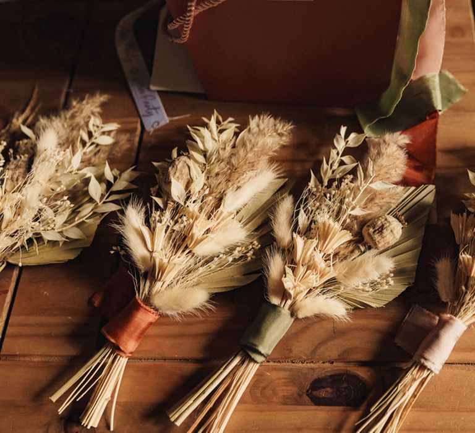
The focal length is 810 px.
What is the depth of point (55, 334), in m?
0.627
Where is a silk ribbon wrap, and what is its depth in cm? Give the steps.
Location: (429, 336)
Edges: (398, 330), (456, 342)
Size in the image = √((456 - 398)² + (342 - 330)²) = 59 px
True size ≈ 4.3 cm
Distance = focal length · true size / size in the image = 810 · 4.3 / 59 = 59.0 cm
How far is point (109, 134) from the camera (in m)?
0.697
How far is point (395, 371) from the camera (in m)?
0.610
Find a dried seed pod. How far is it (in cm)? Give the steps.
Location: (176, 174)
Edges: (162, 187), (188, 159)
Size in the image = √((188 - 162)² + (187 - 159)²) = 38 px
True size ≈ 3.0 cm
Distance = focal length · true size / size in the image = 810 · 3.0 / 38 = 63.9 cm
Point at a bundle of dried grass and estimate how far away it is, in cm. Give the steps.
Location: (192, 236)
Edges: (81, 419), (266, 115)
Size in the image = √((266 - 81)² + (419 - 115)²) = 356 px
True size ≈ 27.3 cm
Distance = focal length · true size / size in the image = 810 · 27.3 / 356 = 62.1 cm
